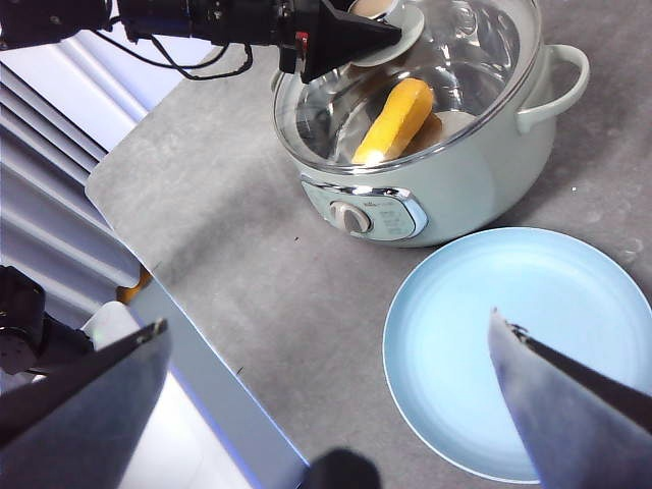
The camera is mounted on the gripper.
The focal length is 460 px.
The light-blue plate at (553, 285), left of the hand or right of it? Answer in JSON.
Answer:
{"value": "right"}
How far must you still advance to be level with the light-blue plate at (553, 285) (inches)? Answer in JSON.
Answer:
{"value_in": 8.8}
